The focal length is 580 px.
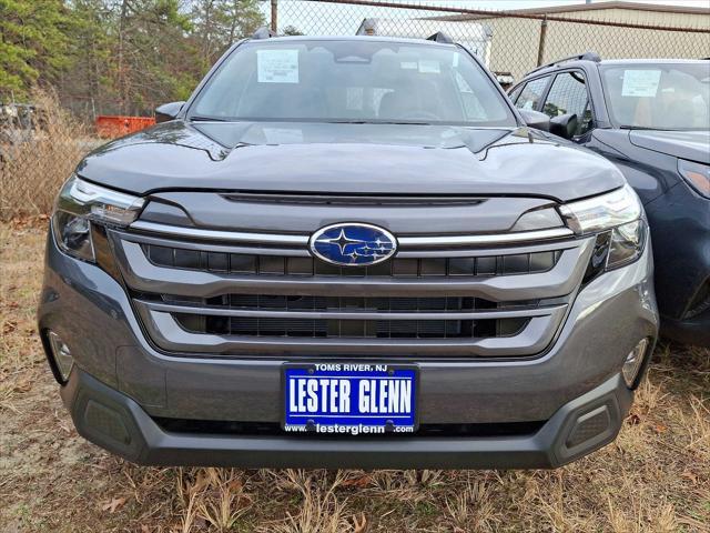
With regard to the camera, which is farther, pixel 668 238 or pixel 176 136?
pixel 668 238

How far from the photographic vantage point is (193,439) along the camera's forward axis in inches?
60.1

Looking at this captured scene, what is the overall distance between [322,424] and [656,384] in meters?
2.06

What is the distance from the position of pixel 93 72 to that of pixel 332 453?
100.0ft

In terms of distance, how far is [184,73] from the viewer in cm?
2742

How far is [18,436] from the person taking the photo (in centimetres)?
234

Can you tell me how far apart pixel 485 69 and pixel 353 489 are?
2.13 meters

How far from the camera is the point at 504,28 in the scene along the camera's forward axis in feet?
55.0

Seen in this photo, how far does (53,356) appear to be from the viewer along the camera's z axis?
1709 millimetres

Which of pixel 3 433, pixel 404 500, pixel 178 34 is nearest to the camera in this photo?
pixel 404 500

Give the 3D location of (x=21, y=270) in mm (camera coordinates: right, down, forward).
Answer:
(-2563, 30, 4465)

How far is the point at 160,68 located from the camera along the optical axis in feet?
89.9

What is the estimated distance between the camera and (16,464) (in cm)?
216

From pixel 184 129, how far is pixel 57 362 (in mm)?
975

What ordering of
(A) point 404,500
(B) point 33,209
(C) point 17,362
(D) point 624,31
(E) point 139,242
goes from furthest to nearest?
(D) point 624,31 → (B) point 33,209 → (C) point 17,362 → (A) point 404,500 → (E) point 139,242

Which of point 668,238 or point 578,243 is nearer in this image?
point 578,243

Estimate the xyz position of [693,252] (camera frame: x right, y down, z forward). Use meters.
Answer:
(1.40, -0.06, 2.39)

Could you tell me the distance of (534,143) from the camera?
202 centimetres

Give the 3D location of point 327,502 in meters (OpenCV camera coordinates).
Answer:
(-0.09, 0.78, 1.93)

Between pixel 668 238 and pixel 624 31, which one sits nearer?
pixel 668 238

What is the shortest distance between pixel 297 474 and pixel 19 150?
5.64 meters

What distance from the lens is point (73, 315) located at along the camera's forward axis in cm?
159

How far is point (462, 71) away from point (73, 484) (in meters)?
2.47
